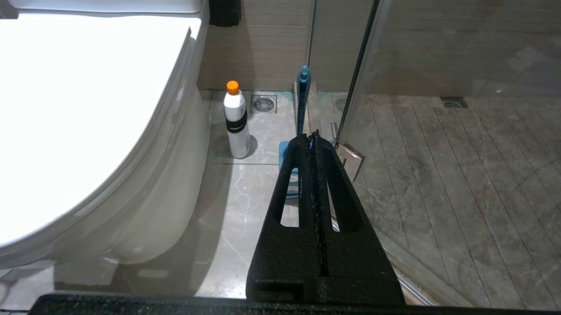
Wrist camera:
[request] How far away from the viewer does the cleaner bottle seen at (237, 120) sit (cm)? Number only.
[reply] 75.3
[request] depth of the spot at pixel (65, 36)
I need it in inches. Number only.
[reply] 22.4
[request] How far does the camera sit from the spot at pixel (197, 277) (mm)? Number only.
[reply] 674
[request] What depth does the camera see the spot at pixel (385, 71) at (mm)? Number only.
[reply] 382
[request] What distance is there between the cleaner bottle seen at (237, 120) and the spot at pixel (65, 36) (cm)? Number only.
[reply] 40.0
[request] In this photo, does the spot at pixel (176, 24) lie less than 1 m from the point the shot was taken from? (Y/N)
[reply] Y
